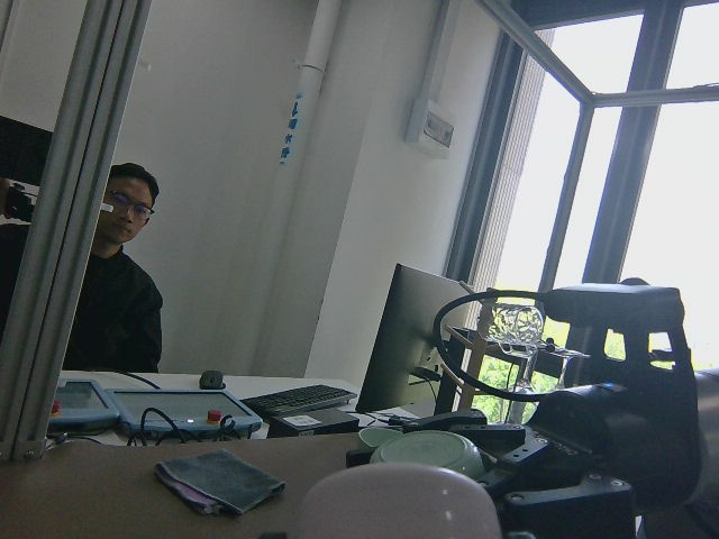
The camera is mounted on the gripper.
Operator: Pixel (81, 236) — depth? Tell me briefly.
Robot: Around 61.1 centimetres.
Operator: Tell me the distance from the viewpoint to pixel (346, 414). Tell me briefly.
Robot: Pixel (346, 414) sits about 127.3 centimetres away.
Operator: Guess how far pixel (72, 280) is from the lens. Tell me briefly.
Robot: It's roughly 61.2 centimetres from the lens.
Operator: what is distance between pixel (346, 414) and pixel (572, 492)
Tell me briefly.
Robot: Looks like 108.7 centimetres.
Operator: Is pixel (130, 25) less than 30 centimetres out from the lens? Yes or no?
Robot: no
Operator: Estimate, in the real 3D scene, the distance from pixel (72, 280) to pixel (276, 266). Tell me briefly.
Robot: They're about 218.4 centimetres apart.
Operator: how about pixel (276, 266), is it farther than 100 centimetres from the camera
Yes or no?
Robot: yes
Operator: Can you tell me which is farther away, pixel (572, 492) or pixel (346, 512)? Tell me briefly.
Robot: I think pixel (572, 492).
